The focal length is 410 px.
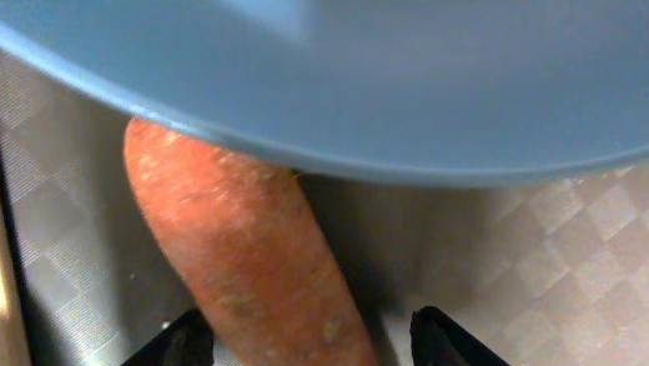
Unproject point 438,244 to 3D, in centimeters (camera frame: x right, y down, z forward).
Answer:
(2.9, 1.6, 10.5)

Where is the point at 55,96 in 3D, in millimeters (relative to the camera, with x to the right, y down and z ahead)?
(-58, -18, 85)

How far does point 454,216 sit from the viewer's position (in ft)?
0.343

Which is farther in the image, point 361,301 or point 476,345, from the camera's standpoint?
point 361,301

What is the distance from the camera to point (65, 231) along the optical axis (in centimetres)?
8.8

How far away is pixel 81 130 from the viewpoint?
86 millimetres

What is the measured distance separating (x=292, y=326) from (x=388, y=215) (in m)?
0.037

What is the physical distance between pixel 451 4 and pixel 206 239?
0.073 metres

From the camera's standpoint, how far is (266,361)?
0.265 ft

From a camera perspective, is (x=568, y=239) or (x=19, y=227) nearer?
(x=19, y=227)

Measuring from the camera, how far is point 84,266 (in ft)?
0.293

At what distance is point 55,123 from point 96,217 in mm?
22

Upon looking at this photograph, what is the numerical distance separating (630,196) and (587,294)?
0.096 feet

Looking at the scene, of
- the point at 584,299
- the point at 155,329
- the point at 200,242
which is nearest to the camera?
the point at 200,242

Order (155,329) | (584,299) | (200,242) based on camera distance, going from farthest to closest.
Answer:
(584,299) > (155,329) > (200,242)

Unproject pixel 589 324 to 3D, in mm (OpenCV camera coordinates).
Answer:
(74, 40, 115)

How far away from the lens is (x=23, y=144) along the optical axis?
0.084 m

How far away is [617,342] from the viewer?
0.117 metres

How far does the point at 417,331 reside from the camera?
9.3 centimetres

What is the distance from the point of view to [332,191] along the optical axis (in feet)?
0.323

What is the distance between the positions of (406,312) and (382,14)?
0.238 feet
